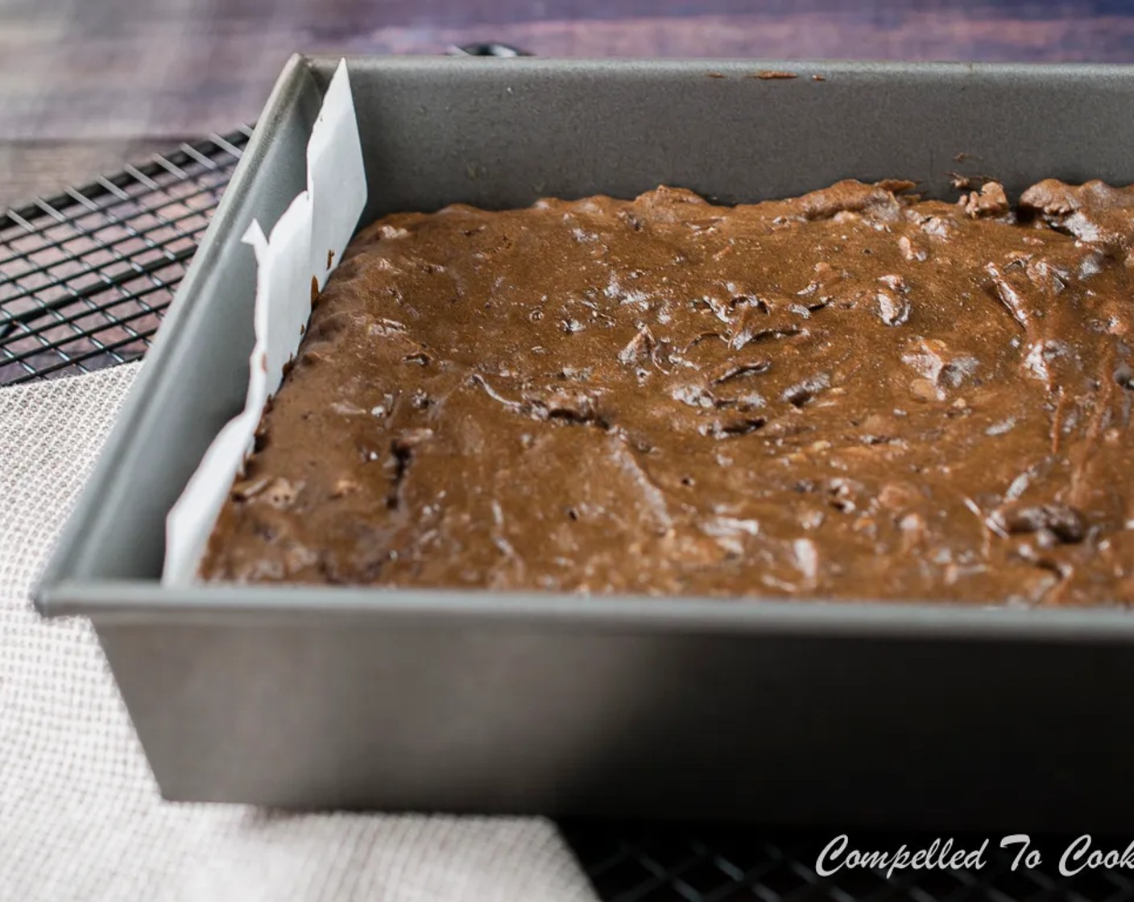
The white parchment paper appears at a camera distance of 0.462 metres.
